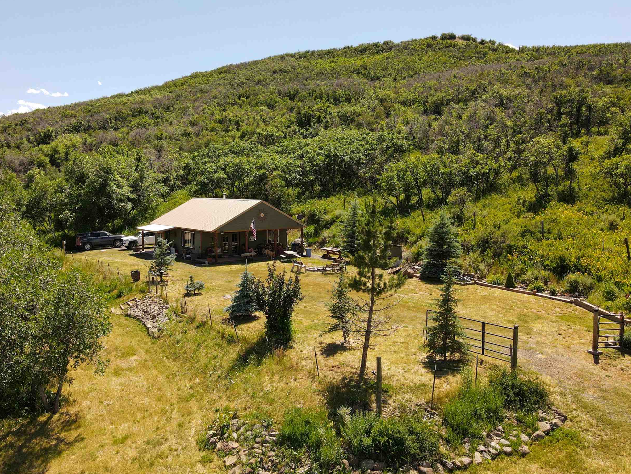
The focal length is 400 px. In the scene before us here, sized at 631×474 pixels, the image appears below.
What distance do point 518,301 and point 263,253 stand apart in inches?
734

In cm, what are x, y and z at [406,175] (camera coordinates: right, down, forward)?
(794, -552, 3594)

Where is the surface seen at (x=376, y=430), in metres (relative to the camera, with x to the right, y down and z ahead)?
(1.60, 5.16, 11.16)

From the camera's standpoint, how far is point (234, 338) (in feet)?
57.0

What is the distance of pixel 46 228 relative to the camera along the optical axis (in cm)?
4041

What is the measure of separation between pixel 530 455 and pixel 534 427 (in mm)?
953

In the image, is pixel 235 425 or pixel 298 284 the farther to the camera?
pixel 298 284

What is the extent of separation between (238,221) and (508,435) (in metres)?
22.3

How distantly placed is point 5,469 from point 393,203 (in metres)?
33.0

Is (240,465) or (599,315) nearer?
(240,465)

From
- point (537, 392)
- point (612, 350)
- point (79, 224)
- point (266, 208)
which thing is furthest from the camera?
point (79, 224)

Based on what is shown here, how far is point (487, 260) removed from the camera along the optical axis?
26.2 meters

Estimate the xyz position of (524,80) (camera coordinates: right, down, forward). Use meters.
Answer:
(25.47, -19.39, 50.33)

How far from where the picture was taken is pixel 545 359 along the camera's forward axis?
14808 mm

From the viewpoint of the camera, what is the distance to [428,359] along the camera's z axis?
600 inches

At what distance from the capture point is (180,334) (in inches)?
749

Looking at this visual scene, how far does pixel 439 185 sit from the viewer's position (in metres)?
34.2

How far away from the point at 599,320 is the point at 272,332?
1221 centimetres

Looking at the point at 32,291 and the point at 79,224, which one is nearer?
the point at 32,291

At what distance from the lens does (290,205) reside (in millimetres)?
43754

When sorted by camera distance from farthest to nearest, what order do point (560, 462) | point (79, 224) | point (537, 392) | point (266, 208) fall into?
point (79, 224)
point (266, 208)
point (537, 392)
point (560, 462)

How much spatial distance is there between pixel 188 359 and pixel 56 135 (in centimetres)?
7437

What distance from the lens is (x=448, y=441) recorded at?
11.5 meters
